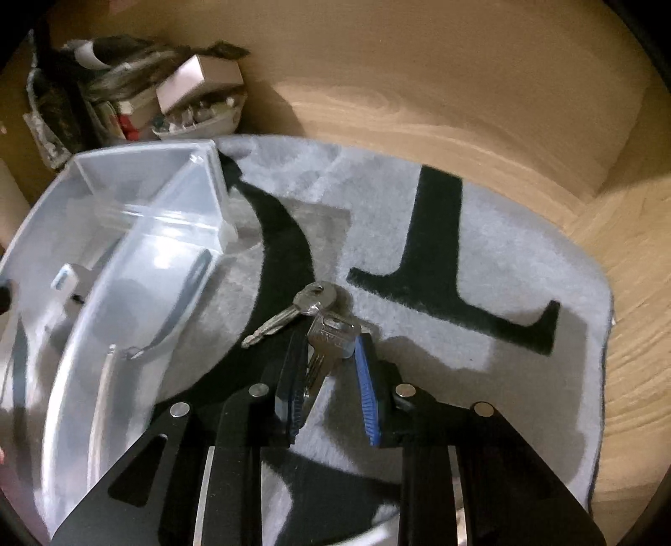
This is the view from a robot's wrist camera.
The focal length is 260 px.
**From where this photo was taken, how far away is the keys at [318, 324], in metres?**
Depth: 0.129m.

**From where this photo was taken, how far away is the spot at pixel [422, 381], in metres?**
Depth: 0.127m.

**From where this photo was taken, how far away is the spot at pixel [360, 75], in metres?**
Depth: 0.197m.

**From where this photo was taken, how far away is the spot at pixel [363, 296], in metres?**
Depth: 0.153m.

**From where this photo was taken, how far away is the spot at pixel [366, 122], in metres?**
Depth: 0.239m.

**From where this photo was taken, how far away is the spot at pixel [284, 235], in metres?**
Depth: 0.174m.

